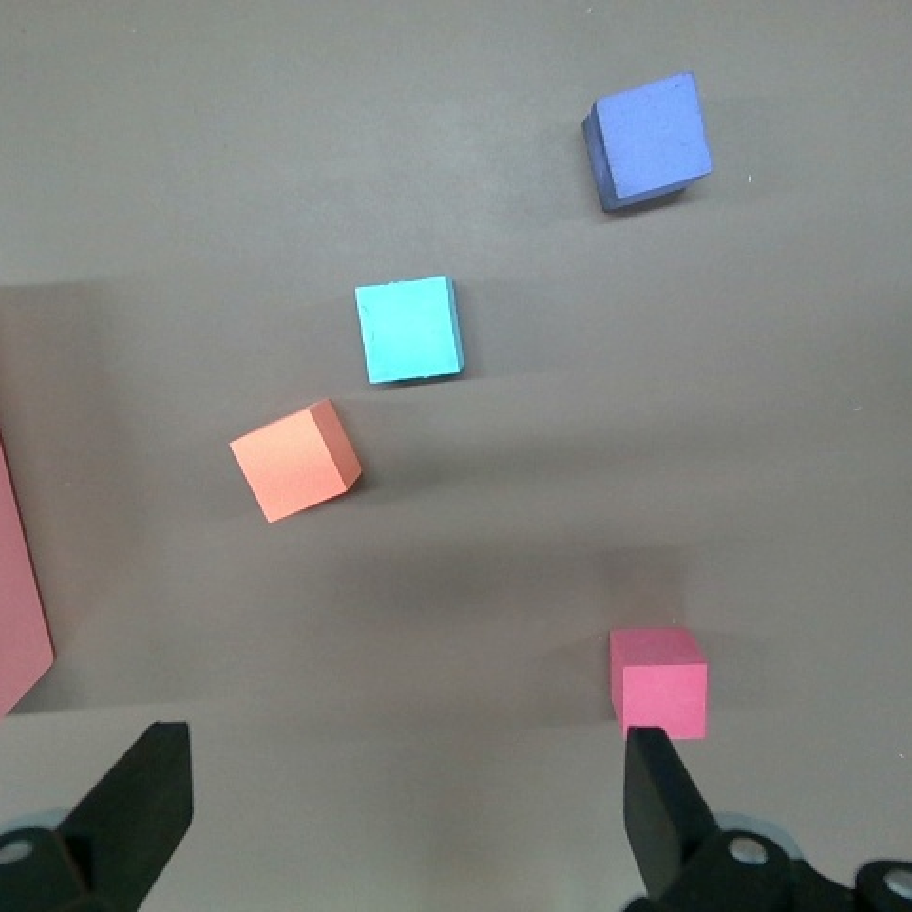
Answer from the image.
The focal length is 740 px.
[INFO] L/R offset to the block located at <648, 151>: 122 millimetres to the right.
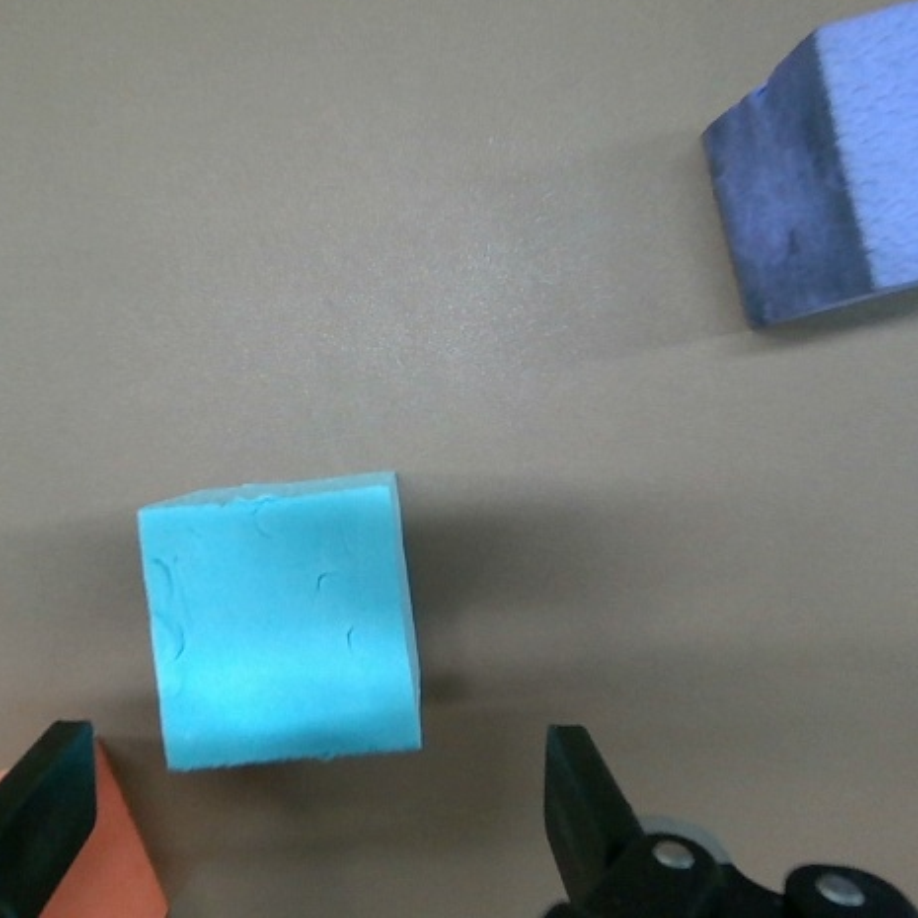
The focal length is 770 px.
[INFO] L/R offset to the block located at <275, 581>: 10 millimetres to the left.
